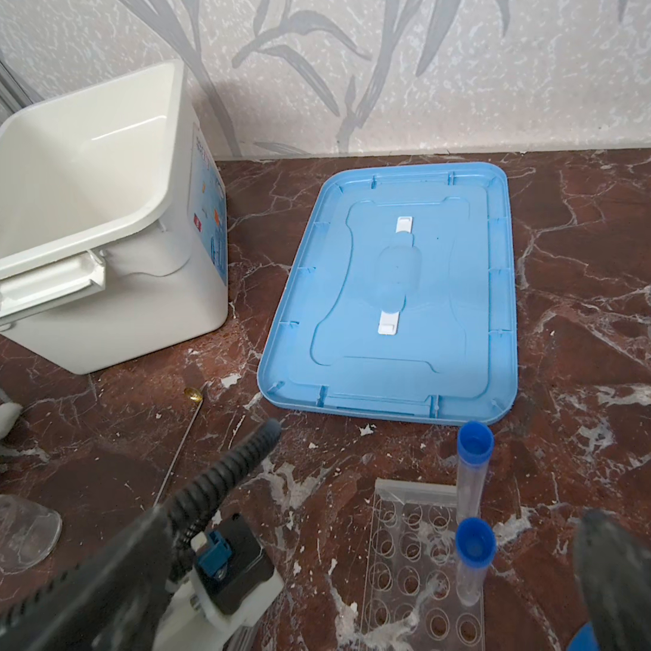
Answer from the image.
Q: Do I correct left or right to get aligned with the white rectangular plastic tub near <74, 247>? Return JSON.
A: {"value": "left"}
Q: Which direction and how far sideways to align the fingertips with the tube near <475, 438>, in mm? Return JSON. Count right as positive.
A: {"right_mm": 50}
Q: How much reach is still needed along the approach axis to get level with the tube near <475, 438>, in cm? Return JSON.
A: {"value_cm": 7.2}
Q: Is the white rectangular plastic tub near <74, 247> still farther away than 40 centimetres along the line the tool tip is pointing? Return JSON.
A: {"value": false}
